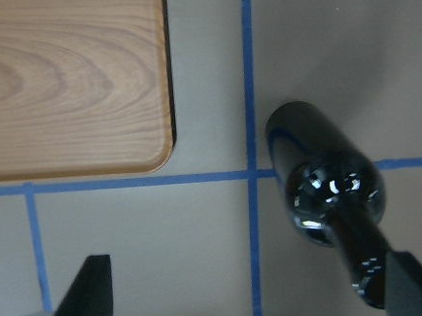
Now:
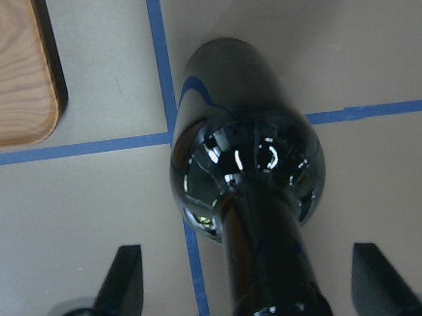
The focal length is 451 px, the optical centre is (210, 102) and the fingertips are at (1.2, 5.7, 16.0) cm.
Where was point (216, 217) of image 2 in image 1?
[323, 222]
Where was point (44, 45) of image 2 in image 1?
[169, 99]
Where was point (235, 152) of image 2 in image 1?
[331, 182]
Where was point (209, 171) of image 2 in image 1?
[314, 194]
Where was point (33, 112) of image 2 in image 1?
[150, 148]
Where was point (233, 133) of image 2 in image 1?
[328, 170]
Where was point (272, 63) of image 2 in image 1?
[333, 122]
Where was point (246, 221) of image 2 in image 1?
[347, 223]
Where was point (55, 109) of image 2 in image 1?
[169, 147]
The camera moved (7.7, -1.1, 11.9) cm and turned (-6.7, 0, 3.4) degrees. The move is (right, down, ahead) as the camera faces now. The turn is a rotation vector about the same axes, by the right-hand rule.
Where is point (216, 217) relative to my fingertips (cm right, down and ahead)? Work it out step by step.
In image 1: (323, 222)
Lens distortion: small
With the camera's turn undone = (323, 222) rotated by (6.7, 0, -3.4) degrees = (326, 160)
Disparity in x = 326 - 216 = 110 px
Pixels from centre = 326 - 210 = 116 px
Depth = (focal length × move right - pixels from centre × move ahead) / disparity = (451 × 7.7 - 116 × 11.9) / 110 = (3472.7 - 1380.4) / 110 = 2092.3 / 110 = 19.0 cm
Right of the camera = (x - centre x) × depth / focal length = (216 - 210) × 19.0 / 451 = 0.3 cm
Down from the camera = (y - centre y) × depth / focal length = (217 - 102) × 19.0 / 451 = 4.8 cm
Offset = (right, down, depth) - fingertips = (0.3, 4.8, 19.0) - (1.2, 5.7, 16.0) = (-0.9, -0.9, 3.0) cm
Between the fingers? no
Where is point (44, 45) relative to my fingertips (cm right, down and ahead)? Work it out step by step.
In image 1: (169, 99)
Lens distortion: small
With the camera's turn undone = (169, 99) rotated by (6.7, 0, -3.4) degrees = (167, 48)
Disparity in x = 167 - 44 = 123 px
Pixels from centre = 167 - 210 = -43 px
Depth = (focal length × move right - pixels from centre × move ahead) / disparity = (451 × 7.7 - (-43) × 11.9) / 123 = (3472.7 - (-511.7)) / 123 = 3984.4 / 123 = 32.4 cm
Right of the camera = (x - centre x) × depth / focal length = (44 - 210) × 32.4 / 451 = -11.9 cm
Down from the camera = (y - centre y) × depth / focal length = (45 - 102) × 32.4 / 451 = -4.1 cm
Offset = (right, down, depth) - fingertips = (-11.9, -4.1, 32.4) - (1.2, 5.7, 16.0) = (-13.1, -9.8, 16.4) cm
Between the fingers? no
